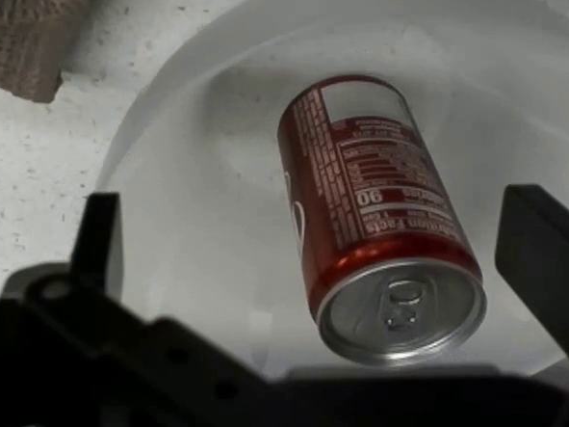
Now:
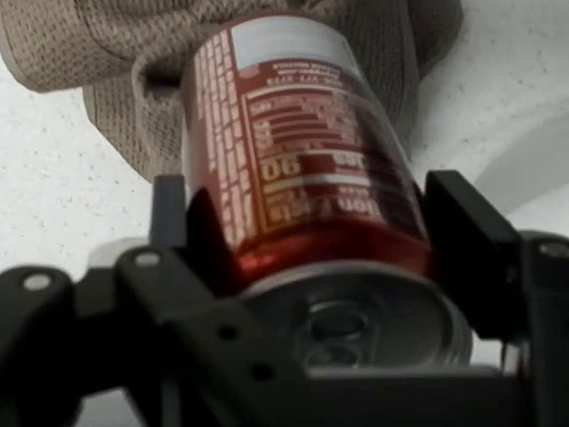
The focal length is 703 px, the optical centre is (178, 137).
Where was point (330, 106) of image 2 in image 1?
moved
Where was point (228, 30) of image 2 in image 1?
moved
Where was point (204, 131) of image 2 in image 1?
moved
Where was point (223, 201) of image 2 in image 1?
moved
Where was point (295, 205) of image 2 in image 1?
moved
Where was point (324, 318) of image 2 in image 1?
moved
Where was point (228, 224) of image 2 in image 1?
moved
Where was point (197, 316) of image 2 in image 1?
on the gripper
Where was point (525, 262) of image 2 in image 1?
on the gripper
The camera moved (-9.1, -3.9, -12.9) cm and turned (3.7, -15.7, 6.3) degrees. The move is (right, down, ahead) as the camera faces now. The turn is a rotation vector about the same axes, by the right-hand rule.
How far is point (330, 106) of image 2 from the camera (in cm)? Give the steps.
Match in image 1: it moved, so can't triangulate
Estimated depth ≈ 16.0 cm
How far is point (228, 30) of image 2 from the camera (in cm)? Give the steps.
Match in image 1: it moved, so can't triangulate
Estimated depth ≈ 19.5 cm
